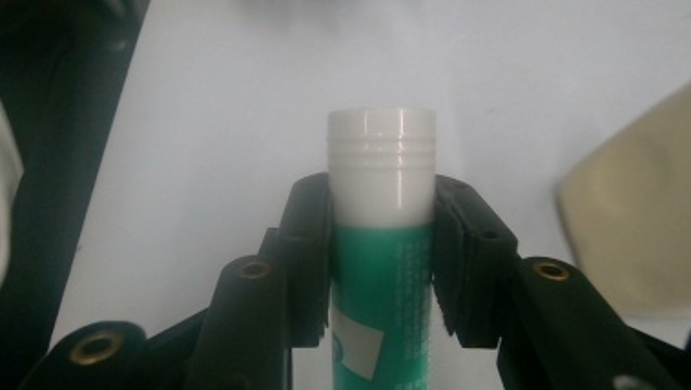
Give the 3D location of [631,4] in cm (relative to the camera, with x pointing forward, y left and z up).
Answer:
(33.0, -24.1, 16.0)

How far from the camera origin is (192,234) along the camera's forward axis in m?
0.168

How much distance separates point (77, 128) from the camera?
193mm

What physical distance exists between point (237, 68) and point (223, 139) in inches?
1.83

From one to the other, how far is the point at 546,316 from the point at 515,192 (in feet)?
0.558

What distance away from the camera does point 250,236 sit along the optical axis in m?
0.173

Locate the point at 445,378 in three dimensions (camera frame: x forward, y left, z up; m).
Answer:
(0.162, -0.041, -0.076)

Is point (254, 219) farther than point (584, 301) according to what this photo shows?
Yes

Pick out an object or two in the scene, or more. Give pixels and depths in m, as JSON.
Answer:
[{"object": "glue stick", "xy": [381, 279], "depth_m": 0.083}]

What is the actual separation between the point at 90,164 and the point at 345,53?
147 millimetres

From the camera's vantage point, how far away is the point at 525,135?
235 millimetres

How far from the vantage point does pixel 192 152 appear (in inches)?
7.31

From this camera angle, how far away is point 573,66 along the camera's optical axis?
10.83 inches

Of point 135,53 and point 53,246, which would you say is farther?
point 135,53

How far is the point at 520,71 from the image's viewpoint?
26.1cm

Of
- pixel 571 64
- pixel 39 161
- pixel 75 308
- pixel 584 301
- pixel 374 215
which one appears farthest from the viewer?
pixel 571 64

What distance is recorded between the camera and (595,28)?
303 mm

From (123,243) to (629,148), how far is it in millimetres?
215
